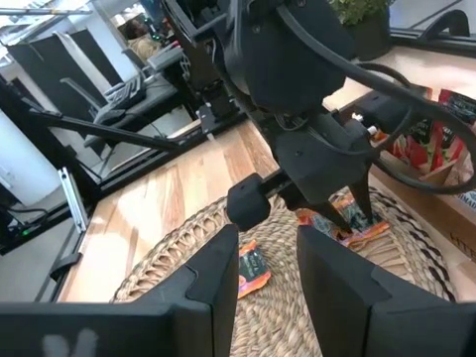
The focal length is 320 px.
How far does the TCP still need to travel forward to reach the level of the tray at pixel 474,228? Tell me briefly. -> Approx. 0.095m.
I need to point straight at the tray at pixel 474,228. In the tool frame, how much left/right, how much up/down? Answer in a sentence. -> Move 0.148m to the right and 0.050m down.
